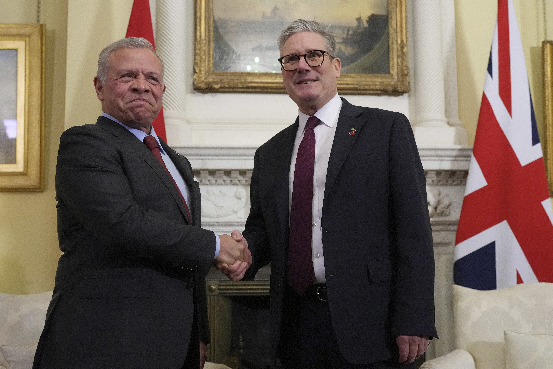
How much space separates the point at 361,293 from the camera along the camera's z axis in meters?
1.63

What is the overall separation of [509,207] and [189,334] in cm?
236

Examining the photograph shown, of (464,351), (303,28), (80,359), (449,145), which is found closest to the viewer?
(80,359)

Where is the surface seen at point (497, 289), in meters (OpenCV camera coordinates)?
(1.40, 0.66, 3.00)

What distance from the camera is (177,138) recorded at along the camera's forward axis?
3410 millimetres

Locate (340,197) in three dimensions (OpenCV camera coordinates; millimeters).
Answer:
(229, 48, 1703)

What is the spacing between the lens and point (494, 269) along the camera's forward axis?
10.1 feet

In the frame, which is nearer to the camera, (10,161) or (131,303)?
(131,303)

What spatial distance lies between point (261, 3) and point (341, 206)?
2.47 m

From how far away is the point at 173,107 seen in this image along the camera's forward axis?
11.4 feet

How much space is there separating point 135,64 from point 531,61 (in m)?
3.33

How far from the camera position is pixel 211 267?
3.44m

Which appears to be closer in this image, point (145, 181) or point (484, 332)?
point (145, 181)

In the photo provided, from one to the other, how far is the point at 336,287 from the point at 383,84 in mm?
2370

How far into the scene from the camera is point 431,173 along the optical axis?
3.41 meters

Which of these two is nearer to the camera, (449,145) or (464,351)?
(464,351)

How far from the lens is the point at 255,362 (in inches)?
138

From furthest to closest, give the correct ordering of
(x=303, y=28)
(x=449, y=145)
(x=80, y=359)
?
(x=449, y=145)
(x=303, y=28)
(x=80, y=359)

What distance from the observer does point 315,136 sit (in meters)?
1.91

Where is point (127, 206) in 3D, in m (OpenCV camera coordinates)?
(-0.47, 0.07, 1.49)

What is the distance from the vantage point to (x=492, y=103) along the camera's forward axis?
3.20 metres

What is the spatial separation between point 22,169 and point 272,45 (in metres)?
2.10

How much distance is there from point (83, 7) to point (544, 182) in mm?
3458
